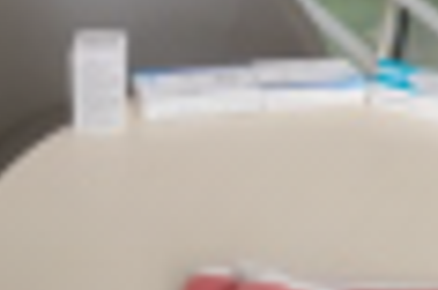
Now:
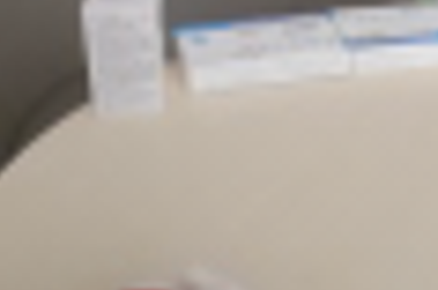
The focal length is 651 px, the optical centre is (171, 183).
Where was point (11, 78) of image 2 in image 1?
out of view
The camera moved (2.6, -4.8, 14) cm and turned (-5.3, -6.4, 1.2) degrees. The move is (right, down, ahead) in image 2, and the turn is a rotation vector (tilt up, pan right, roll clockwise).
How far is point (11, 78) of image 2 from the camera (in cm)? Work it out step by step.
Match in image 1: out of view, so can't triangulate
Estimated depth ≈ 91.0 cm
